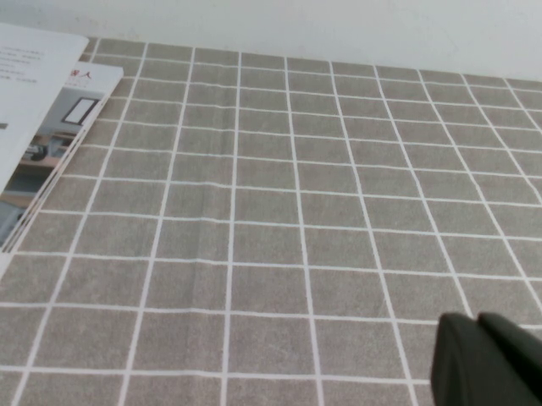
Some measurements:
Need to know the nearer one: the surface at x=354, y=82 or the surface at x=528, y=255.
It's the surface at x=528, y=255.

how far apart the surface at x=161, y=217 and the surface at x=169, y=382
It comes to 4.8 inches.

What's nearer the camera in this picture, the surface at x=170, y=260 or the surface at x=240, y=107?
That's the surface at x=170, y=260.

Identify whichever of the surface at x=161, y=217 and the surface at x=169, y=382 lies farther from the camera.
The surface at x=161, y=217 is further.

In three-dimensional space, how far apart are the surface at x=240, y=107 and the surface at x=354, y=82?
~5.4 inches

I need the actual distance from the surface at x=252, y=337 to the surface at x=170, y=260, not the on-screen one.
~2.9 inches

